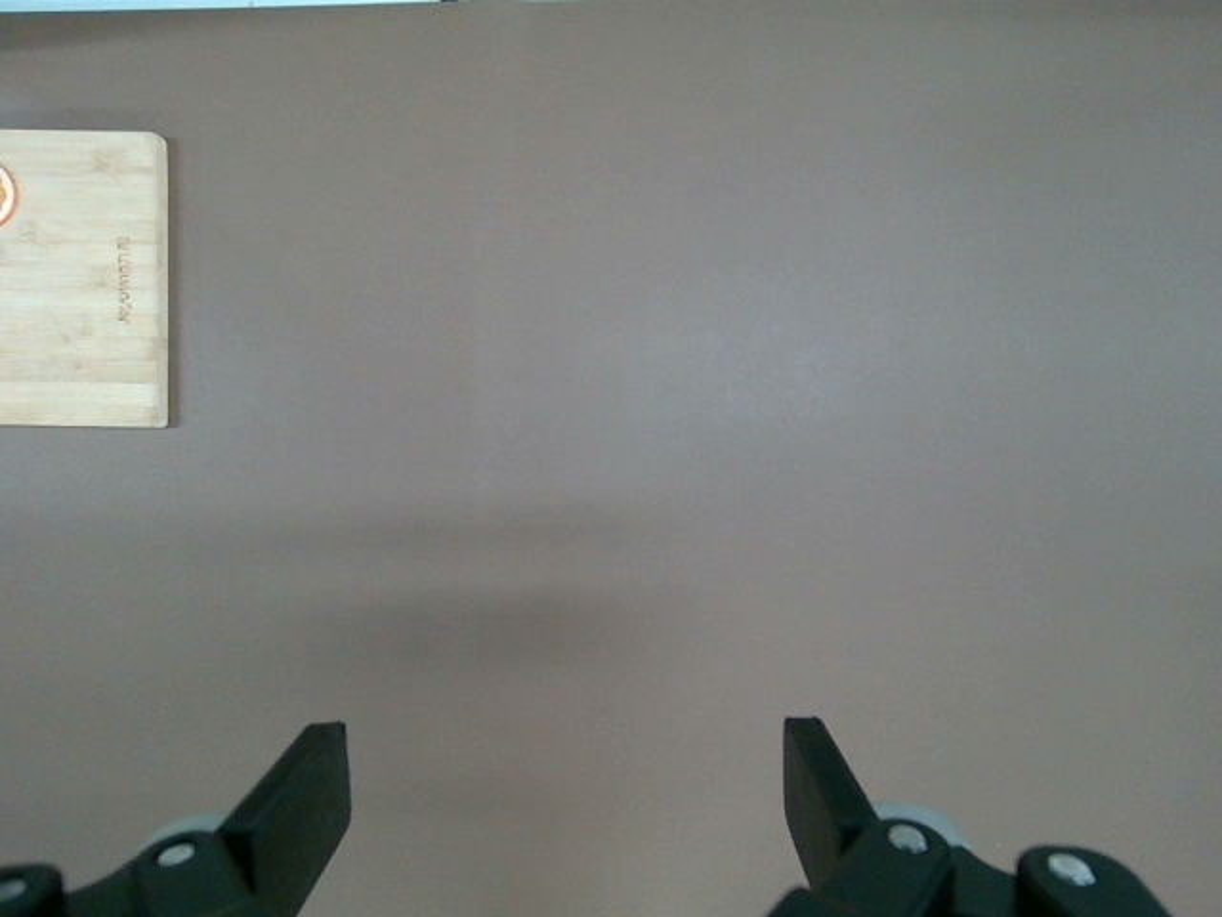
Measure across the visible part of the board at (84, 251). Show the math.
Actual span ≈ 23.7 cm
Endpoints: (84, 132), (84, 425)
Span in the image = 425 − 132 = 293 px
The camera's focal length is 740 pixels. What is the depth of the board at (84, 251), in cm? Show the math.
Distance from the camera = focal length × actual span / span in the image = 740 × 23.7 / 293 = 59.9 cm
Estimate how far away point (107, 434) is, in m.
0.62
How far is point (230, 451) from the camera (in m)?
0.62
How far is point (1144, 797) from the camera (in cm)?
60.5
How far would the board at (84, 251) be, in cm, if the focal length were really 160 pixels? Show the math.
Distance from the camera = focal length × actual span / span in the image = 160 × 23.7 / 293 = 12.9 cm
